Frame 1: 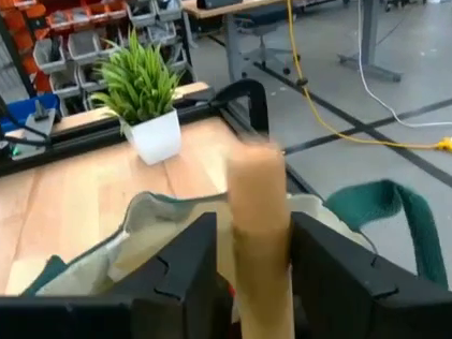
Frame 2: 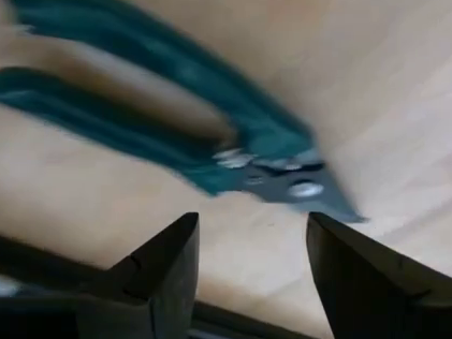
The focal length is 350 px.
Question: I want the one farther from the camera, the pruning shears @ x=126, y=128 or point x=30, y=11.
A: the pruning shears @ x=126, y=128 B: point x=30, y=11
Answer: A

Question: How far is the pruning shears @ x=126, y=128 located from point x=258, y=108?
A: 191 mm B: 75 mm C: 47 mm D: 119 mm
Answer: C

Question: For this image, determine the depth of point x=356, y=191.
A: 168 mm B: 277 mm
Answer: A

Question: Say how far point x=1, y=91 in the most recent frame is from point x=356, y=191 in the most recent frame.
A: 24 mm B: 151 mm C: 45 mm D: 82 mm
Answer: B

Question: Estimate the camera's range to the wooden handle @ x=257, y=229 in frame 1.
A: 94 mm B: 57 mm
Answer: A

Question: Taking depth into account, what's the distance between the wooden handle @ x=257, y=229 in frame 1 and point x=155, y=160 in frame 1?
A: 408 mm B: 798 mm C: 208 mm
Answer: A

